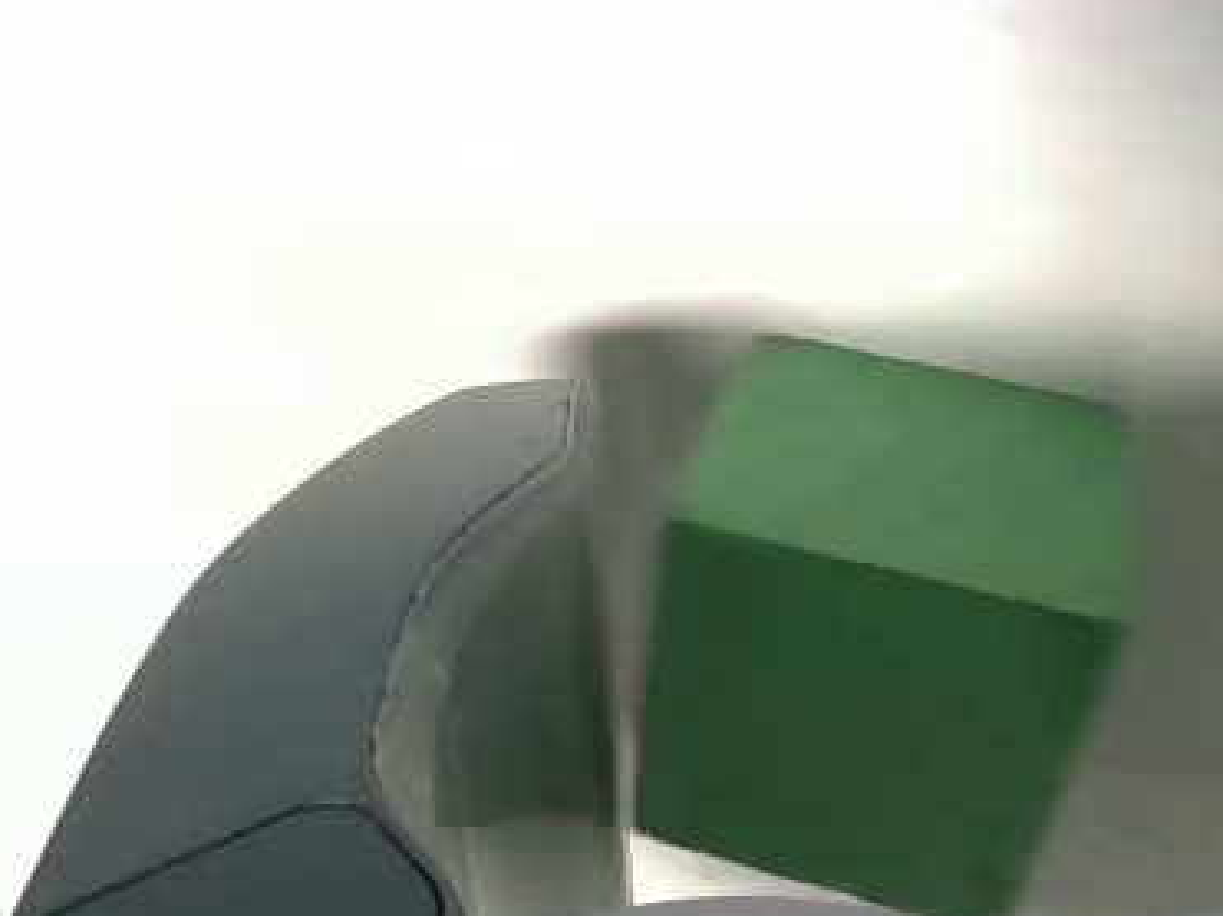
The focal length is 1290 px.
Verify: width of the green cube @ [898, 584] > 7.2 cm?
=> No.
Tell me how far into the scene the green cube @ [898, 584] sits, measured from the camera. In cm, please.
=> 10.8
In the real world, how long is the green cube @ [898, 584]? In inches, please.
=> 2.1
